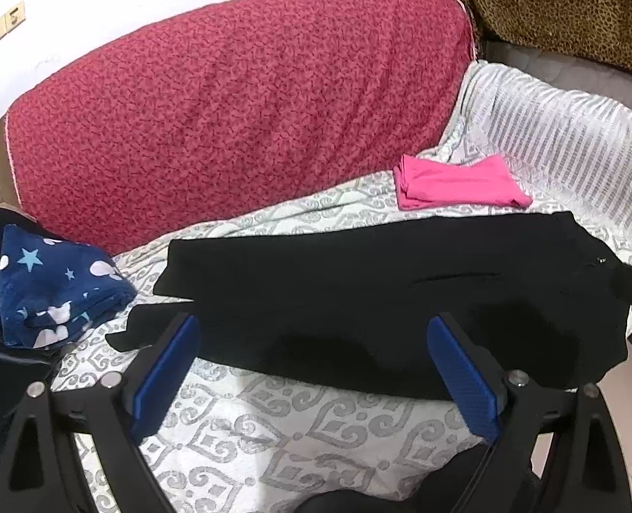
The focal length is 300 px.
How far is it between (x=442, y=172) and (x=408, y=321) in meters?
0.424

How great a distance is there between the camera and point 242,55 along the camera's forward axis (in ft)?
1.588

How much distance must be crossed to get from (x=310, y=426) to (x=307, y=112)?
0.543 metres

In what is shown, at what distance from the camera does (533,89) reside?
0.484 m

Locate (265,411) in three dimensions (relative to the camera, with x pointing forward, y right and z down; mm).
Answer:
(288, -53, 167)

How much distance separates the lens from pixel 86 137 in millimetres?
435

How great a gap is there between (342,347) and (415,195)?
37.0cm

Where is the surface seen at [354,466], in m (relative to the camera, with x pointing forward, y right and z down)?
(0.215, 0.034, 0.185)

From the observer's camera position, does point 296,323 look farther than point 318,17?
No

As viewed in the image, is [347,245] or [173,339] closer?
[173,339]

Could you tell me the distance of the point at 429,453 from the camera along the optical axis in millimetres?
209

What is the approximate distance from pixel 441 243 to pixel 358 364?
248 millimetres

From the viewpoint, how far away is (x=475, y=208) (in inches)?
20.59

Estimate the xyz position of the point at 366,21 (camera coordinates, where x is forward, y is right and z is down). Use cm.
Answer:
(51.2, 11.5, -52.1)

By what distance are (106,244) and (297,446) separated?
587mm

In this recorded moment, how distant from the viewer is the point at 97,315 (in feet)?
1.387

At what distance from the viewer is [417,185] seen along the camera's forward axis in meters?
0.577

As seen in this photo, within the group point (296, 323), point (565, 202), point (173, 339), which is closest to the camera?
point (173, 339)

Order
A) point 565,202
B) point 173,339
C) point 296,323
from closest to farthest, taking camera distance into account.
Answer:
point 173,339
point 296,323
point 565,202

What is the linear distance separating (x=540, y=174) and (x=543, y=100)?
174 mm

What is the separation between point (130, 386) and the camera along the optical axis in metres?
0.067

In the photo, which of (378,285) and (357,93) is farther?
(357,93)

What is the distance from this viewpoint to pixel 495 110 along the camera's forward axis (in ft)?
1.896
